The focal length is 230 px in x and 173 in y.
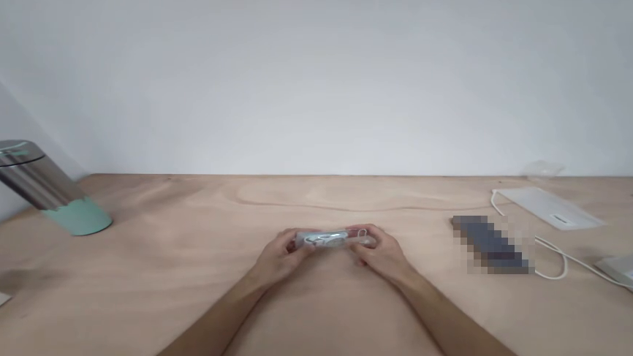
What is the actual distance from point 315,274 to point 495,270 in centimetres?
30.9

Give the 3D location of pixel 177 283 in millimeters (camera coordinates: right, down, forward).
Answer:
(-218, 221, 360)

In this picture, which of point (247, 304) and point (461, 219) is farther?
point (461, 219)

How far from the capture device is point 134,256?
1.344ft

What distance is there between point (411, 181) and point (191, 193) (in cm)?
59.8

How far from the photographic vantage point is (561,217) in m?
0.518

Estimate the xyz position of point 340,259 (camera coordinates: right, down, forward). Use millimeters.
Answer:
(43, 190, 391)

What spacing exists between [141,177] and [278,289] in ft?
1.923

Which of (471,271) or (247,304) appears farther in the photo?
(471,271)

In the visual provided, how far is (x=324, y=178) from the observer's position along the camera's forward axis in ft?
2.176

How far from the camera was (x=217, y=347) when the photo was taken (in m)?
0.245

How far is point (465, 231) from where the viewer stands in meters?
0.469

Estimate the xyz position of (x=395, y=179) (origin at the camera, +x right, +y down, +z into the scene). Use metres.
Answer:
(0.238, 0.005, 0.677)

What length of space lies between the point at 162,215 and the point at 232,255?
23.1 centimetres

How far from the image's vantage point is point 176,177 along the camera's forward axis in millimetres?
680

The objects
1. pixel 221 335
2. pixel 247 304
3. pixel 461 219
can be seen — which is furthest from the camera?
pixel 461 219

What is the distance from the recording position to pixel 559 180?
2.291 ft

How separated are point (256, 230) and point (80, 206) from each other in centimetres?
31.8

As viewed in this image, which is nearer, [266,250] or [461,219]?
[266,250]

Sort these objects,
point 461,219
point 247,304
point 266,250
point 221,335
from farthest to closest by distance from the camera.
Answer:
point 461,219 > point 266,250 > point 247,304 > point 221,335

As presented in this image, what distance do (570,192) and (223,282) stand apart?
0.938 m

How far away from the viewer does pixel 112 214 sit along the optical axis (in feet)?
1.699

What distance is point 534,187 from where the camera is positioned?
64.9 cm
